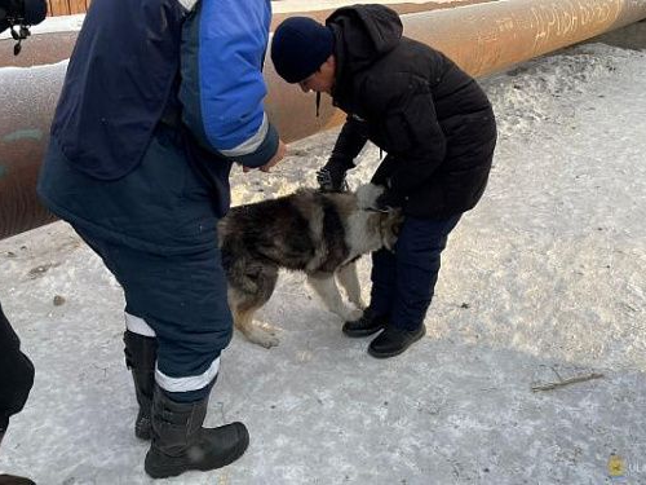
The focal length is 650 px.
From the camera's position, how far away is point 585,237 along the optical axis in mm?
4918

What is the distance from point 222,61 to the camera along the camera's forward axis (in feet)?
6.43

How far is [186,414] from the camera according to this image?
270 cm

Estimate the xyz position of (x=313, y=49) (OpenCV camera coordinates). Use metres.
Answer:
(-0.04, -0.80, 2.70)

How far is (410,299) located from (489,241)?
1.53 meters

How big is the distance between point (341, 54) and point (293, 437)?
177 centimetres

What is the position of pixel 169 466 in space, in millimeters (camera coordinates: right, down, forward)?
(-658, 962, 2820)

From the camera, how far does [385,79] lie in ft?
9.28

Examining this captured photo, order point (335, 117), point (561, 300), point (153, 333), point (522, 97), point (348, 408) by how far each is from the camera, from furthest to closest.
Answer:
1. point (522, 97)
2. point (335, 117)
3. point (561, 300)
4. point (348, 408)
5. point (153, 333)

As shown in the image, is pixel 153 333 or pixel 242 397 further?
pixel 242 397

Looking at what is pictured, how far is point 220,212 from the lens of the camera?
2.42 m

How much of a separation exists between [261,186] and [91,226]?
10.6 ft

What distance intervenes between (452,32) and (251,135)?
15.0 feet

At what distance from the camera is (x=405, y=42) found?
9.89 ft

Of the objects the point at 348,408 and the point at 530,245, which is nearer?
the point at 348,408

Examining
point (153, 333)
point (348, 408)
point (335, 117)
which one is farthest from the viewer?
point (335, 117)

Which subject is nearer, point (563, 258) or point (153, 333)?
point (153, 333)

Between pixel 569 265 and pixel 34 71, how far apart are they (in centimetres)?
354

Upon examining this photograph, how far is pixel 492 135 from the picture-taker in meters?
3.32

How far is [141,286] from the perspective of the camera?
2398 millimetres

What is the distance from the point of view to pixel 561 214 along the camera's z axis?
5.31 metres

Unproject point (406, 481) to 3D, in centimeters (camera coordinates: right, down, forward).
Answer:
(36, 104, 283)

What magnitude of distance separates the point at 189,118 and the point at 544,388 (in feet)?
7.69
